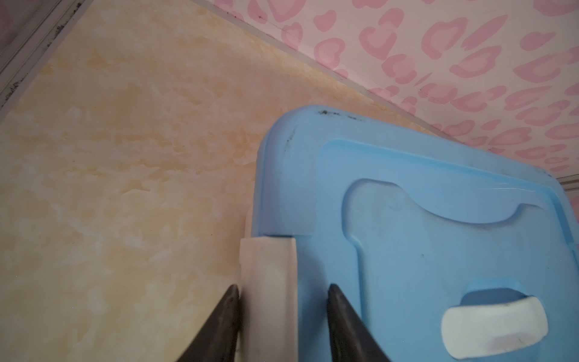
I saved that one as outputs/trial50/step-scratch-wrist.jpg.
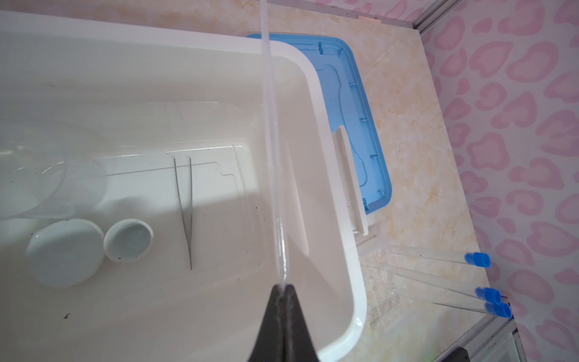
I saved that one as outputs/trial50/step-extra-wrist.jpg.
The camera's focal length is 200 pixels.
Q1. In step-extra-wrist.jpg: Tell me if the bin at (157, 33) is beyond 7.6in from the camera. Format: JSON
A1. {"estimate": false}

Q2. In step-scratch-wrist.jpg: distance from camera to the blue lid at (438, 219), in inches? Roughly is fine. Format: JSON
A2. {"estimate_in": 6}

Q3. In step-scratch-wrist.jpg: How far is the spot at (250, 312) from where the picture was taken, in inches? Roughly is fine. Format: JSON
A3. {"estimate_in": 3}

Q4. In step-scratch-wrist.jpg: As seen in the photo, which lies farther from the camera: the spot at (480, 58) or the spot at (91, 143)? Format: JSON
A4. {"estimate": "spot at (480, 58)"}

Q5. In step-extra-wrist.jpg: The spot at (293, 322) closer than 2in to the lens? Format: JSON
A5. {"estimate": false}

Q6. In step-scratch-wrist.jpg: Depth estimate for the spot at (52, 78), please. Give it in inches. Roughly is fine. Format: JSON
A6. {"estimate_in": 9}

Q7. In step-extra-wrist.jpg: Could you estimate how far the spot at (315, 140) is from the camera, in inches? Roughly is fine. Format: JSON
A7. {"estimate_in": 7}

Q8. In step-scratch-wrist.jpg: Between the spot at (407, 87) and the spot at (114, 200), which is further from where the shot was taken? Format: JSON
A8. {"estimate": "spot at (407, 87)"}

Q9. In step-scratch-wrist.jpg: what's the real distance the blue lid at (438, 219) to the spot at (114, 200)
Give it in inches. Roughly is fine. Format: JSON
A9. {"estimate_in": 12}

